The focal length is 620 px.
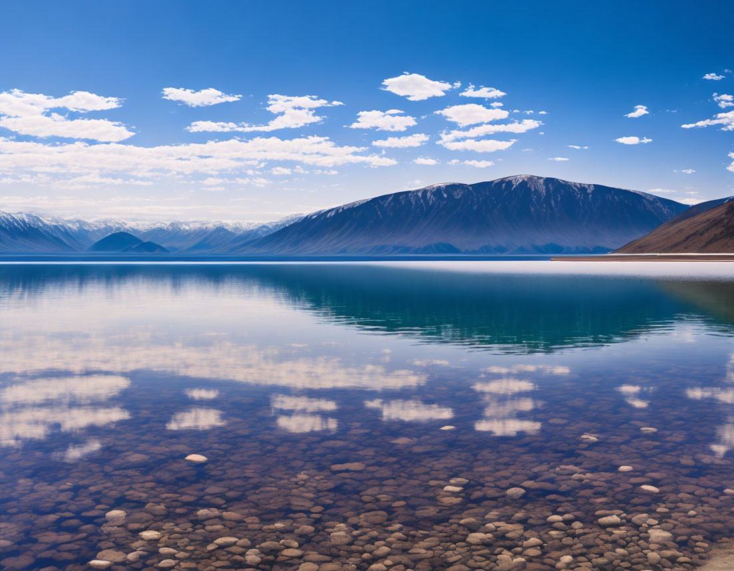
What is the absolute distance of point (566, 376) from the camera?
2206cm

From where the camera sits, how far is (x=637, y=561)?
873 centimetres

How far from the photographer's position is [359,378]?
71.9 feet

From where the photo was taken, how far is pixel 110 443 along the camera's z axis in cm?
1450

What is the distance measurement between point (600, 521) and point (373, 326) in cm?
2833

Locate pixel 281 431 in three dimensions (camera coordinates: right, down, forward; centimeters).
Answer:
(-208, 359, 1530)

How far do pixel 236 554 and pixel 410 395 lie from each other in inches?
418

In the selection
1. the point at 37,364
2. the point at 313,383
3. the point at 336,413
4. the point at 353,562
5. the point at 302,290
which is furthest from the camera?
the point at 302,290

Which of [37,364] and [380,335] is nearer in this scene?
[37,364]

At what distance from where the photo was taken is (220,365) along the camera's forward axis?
24.8 m

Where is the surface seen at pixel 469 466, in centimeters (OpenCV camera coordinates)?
(210, 369, 1266)

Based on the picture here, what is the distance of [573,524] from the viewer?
32.5ft

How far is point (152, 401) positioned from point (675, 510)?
1439 centimetres

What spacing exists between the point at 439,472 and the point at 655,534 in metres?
4.11

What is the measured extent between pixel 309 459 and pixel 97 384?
37.0ft

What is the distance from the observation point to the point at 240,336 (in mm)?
33404

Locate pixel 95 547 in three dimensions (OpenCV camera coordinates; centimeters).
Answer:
(-406, 392, 936)

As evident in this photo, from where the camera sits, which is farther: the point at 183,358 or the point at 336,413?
the point at 183,358

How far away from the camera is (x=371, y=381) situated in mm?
21401

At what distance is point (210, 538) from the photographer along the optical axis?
9.60 meters

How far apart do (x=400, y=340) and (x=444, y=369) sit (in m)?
8.22

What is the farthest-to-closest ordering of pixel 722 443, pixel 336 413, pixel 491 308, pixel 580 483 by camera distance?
pixel 491 308
pixel 336 413
pixel 722 443
pixel 580 483

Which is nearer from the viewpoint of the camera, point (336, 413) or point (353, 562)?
point (353, 562)
